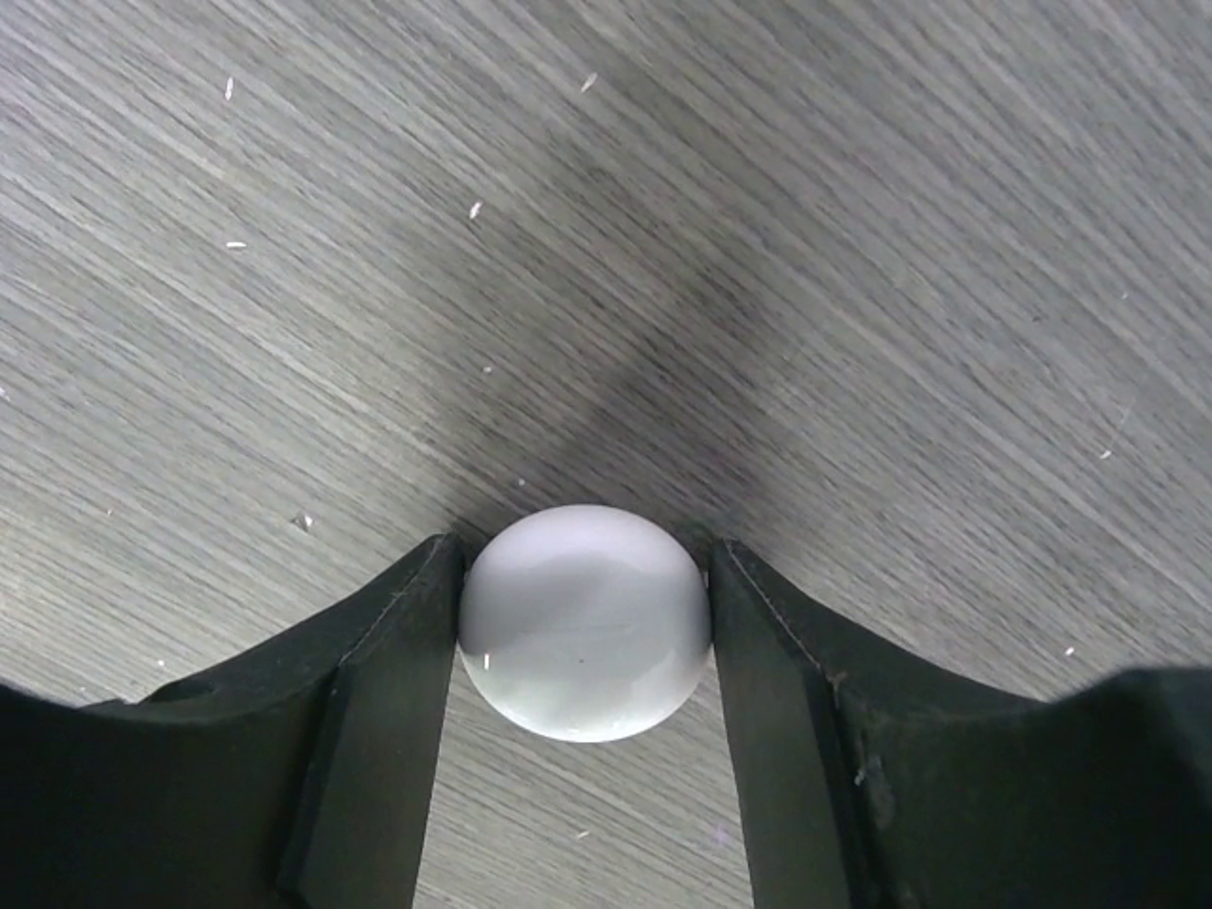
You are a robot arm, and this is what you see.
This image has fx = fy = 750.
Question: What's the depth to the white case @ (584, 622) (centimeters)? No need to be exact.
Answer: 14 cm.

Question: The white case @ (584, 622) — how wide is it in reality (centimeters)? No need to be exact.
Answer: 5 cm.

